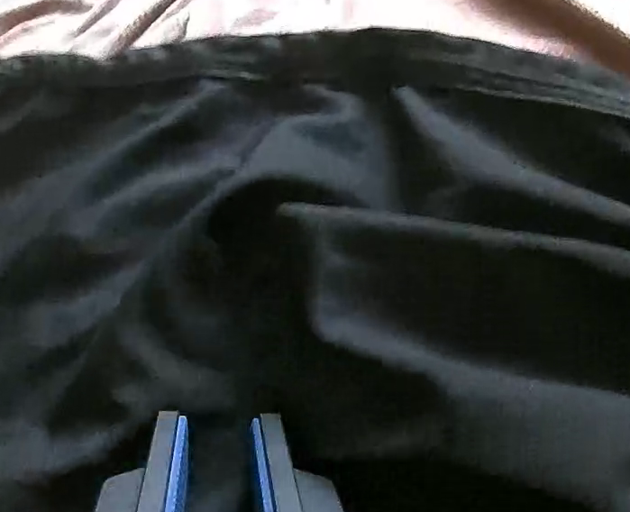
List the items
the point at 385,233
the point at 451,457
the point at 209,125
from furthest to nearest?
the point at 209,125
the point at 385,233
the point at 451,457

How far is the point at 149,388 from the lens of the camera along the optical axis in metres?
0.12

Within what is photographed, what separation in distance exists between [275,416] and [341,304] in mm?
27

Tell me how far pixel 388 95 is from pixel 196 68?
64mm

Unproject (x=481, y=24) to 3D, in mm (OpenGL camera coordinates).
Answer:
(62, 81, -180)

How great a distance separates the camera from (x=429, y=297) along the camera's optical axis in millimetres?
115

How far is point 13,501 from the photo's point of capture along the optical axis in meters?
0.11

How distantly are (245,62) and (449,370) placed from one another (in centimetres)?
11.4

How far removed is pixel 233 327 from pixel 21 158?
0.343 feet

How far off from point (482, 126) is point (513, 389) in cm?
7.1

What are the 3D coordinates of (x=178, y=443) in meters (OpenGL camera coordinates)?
(-0.026, -0.036, -0.101)

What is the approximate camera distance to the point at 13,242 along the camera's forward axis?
0.15m

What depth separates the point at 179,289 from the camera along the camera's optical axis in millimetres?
134

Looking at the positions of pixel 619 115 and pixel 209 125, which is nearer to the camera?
pixel 619 115

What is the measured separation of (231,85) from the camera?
165 millimetres

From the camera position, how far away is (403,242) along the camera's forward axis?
0.397 feet

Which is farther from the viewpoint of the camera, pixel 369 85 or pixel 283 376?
pixel 369 85

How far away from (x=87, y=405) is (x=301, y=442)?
0.176 ft

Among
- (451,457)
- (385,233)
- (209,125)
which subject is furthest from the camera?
(209,125)

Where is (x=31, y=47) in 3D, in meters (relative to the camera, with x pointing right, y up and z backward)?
(-0.137, 0.108, -0.241)

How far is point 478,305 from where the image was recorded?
0.363 feet

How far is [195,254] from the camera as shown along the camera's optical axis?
0.451 ft

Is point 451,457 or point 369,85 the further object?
point 369,85
